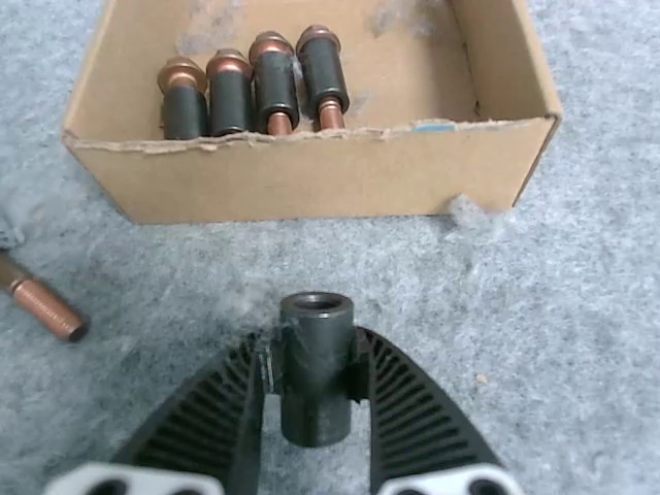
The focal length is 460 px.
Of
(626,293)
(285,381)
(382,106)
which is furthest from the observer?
(382,106)

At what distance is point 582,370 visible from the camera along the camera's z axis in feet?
0.484

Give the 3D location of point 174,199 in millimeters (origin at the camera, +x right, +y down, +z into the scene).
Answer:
(-57, -17, 161)

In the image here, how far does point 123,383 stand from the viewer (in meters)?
0.149

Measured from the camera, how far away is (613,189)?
0.185 m

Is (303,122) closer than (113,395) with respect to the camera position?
No

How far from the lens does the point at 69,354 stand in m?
0.154

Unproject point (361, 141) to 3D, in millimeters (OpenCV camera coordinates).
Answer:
(6, -31, 137)

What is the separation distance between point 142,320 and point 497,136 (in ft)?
0.427

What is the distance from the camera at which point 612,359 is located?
14.9 centimetres

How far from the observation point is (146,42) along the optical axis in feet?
0.624

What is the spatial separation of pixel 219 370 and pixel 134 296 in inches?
3.16

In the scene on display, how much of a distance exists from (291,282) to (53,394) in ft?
0.272

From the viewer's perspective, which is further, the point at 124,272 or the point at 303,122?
the point at 303,122

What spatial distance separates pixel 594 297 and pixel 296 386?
0.111m

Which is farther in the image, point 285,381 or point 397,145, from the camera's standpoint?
point 397,145

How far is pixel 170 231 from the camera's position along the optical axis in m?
0.179

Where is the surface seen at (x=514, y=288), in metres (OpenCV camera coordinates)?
(0.061, 0.014, 0.163)

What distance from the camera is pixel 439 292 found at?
0.163 metres

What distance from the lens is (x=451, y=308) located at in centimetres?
15.9

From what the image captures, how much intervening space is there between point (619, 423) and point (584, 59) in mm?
171

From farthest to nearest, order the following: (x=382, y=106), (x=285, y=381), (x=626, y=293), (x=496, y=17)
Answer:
(x=382, y=106) > (x=496, y=17) > (x=626, y=293) > (x=285, y=381)

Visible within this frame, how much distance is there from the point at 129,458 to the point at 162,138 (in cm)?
15.5
